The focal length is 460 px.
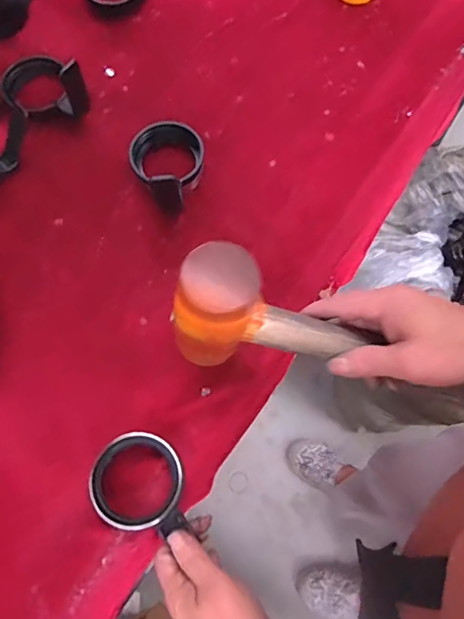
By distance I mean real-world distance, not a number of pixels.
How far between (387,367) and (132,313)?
0.232 meters

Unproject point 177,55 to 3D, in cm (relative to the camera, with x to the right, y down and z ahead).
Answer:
(-6.0, -28.4, 52.9)

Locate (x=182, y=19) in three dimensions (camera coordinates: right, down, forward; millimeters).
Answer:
(-57, -335, 547)

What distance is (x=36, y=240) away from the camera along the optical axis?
0.445 metres

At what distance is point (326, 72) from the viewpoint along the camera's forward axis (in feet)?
1.711

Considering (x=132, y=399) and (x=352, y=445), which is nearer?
(x=132, y=399)

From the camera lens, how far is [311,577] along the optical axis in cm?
96.5

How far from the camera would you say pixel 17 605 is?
34.7cm

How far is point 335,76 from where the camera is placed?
1.705 ft

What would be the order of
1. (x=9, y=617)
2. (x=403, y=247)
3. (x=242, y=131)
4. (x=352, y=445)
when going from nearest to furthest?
1. (x=9, y=617)
2. (x=242, y=131)
3. (x=403, y=247)
4. (x=352, y=445)

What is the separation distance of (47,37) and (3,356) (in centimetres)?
37.2

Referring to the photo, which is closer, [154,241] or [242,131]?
[154,241]

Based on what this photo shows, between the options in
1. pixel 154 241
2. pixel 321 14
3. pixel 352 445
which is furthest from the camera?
pixel 352 445

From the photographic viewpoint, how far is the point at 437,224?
0.793m

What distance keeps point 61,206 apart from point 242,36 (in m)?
0.288

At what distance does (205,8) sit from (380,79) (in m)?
0.220

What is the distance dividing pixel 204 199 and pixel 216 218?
0.027 metres

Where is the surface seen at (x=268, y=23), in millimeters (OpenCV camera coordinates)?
(43, -331, 548)

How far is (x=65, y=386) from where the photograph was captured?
397 mm

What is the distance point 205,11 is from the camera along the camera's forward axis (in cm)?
55.0

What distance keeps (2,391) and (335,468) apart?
810 millimetres

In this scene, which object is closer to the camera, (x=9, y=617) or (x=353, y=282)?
(x=9, y=617)

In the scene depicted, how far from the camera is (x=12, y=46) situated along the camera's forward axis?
20.97 inches
